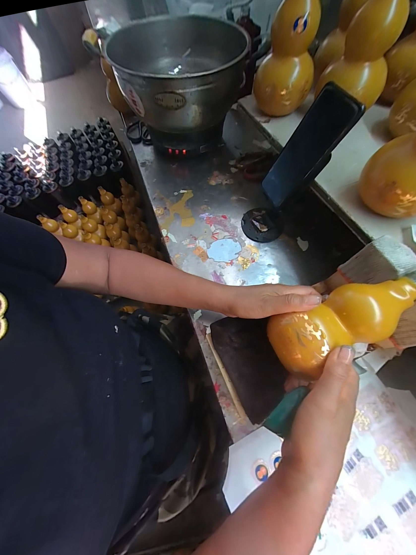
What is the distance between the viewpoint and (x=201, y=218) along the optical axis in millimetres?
445

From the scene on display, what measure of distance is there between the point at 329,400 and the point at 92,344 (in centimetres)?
23.8

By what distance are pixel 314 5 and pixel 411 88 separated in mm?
187

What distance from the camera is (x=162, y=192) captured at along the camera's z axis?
19.27 inches

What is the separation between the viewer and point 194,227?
0.437 meters

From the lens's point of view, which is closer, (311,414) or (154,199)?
(311,414)

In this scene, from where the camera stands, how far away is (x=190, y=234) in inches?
16.89

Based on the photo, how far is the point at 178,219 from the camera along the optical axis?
449 millimetres

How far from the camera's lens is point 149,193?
49.3 centimetres

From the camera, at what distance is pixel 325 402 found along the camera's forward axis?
7.17 inches

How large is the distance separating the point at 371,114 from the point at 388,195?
0.801 ft

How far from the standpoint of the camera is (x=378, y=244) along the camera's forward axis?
0.761 ft

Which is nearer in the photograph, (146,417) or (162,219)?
(146,417)

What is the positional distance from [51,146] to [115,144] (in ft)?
1.283

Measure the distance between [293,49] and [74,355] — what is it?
1.724 ft

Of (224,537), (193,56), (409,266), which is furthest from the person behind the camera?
(193,56)

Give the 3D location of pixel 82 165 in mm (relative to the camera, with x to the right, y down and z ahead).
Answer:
(-662, -593, 1028)

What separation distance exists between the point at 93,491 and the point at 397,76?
2.333ft

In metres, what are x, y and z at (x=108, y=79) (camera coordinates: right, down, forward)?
(-0.277, -0.549, 0.541)

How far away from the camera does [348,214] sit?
0.923ft

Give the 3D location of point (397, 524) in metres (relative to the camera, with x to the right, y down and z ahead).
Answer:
(0.231, 0.300, 0.237)

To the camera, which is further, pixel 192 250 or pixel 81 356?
pixel 192 250

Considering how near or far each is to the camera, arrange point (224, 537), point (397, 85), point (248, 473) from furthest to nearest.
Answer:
point (397, 85) > point (248, 473) > point (224, 537)
